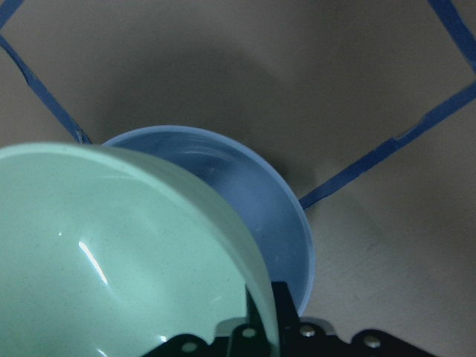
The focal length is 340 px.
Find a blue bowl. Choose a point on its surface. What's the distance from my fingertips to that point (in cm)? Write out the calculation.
Where the fingertips would meet: at (266, 303), depth ≈ 16.0 cm
Blue bowl: at (236, 172), depth ≈ 23.2 cm
Forward = object depth - fingertip depth = 23.2 - 16.0 = 7.2 cm
Right of the fingertips ≈ -1.5 cm
Down from the fingertips ≈ -6.2 cm
Total distance = √(forward² + right² + down²) = √(7.2² + (-1.5)² + (-6.2)²) = 9.6 cm
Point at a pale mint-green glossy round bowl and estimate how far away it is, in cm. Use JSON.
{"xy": [124, 256], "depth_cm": 18.2}
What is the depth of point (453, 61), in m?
0.21
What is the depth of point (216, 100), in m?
0.24
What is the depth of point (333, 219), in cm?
24.7
